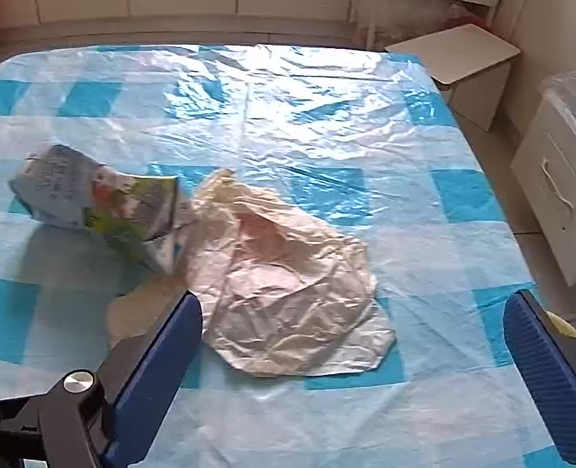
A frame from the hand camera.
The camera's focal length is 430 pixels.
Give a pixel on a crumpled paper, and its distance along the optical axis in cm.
[285, 285], 23.9 centimetres
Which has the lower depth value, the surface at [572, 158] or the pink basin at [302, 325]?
I don't see any pink basin in this image.
